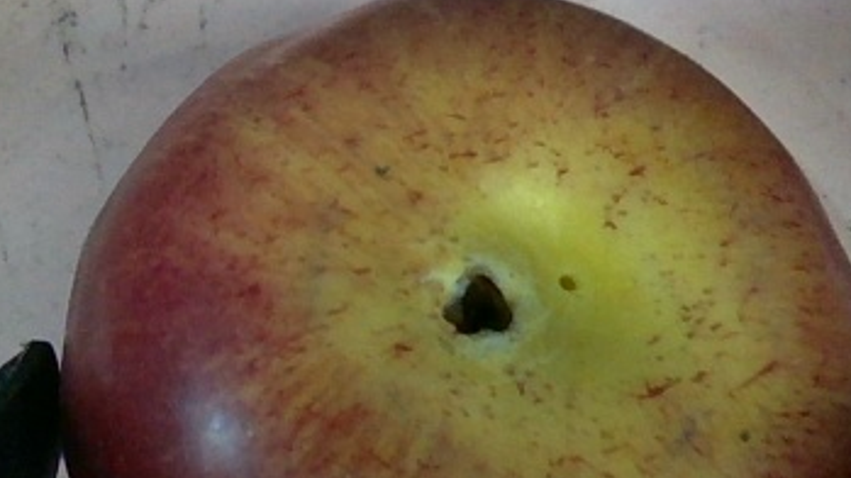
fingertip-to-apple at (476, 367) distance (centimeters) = 3
